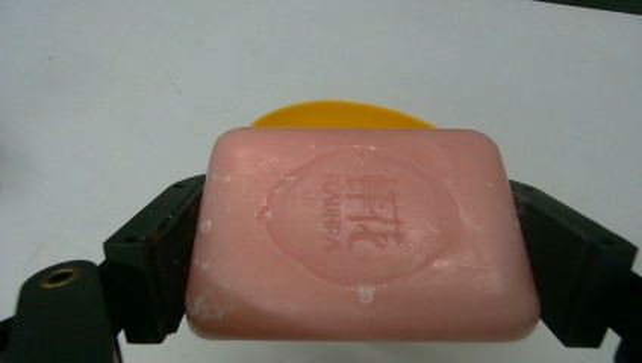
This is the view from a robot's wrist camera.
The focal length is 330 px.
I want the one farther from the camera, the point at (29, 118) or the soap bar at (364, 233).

The point at (29, 118).

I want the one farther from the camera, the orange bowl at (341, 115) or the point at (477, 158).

The orange bowl at (341, 115).

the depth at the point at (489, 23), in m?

0.261 meters.

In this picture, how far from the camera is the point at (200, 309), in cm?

6.6 centimeters.

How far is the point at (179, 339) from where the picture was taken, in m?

0.177 meters.

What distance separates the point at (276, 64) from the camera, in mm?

269 millimeters.

